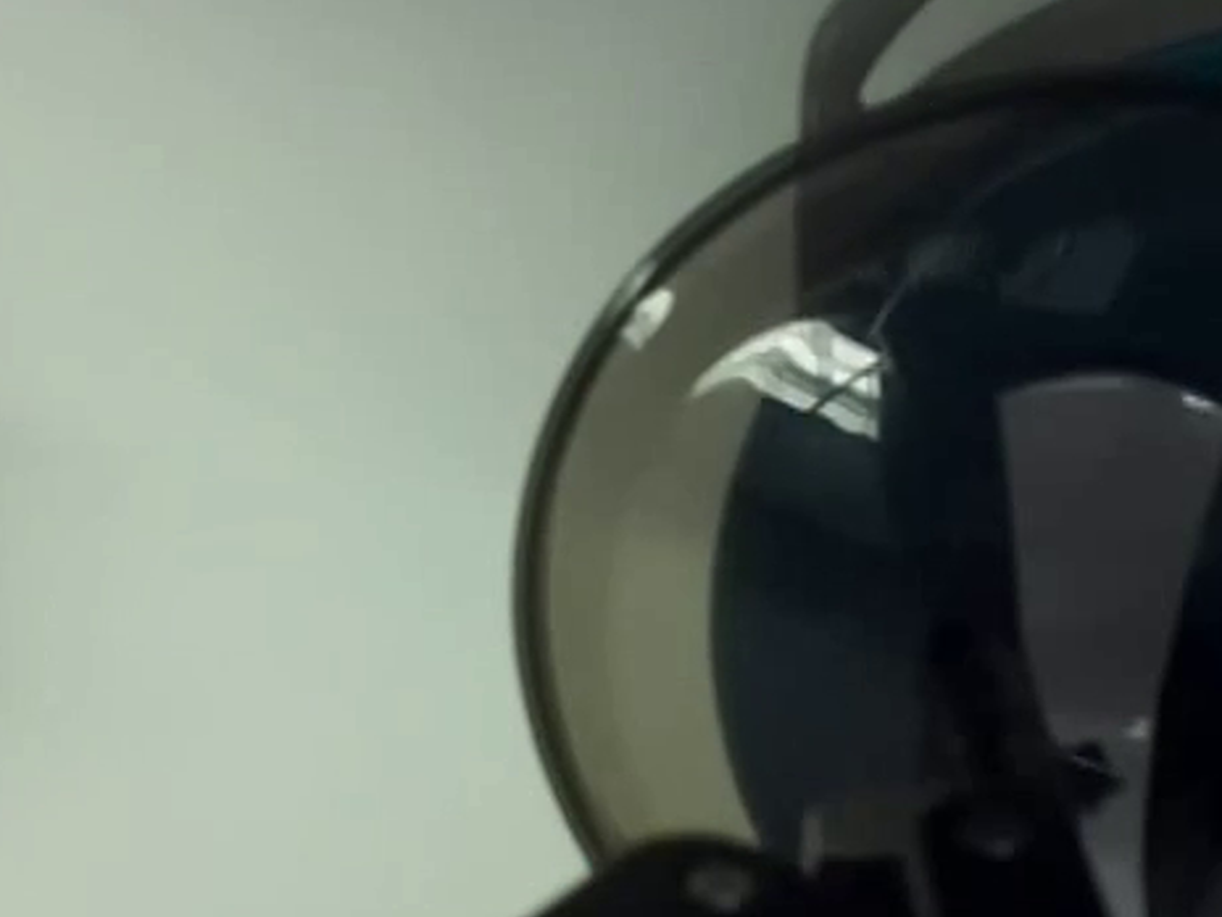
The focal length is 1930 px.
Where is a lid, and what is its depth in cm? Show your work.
Pixel: (1110, 459)
Endpoints: (1143, 816), (1145, 78)
Span in pixels = sqrt((1145 - 1143)^2 + (816 - 78)^2) = 738 px
Real span ≈ 6.3 cm
Depth = focal length * real span / span in pixels = 1930 * 6.3 / 738 = 16.5 cm
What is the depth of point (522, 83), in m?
0.26
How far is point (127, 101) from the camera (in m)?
0.26
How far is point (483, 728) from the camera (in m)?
0.28
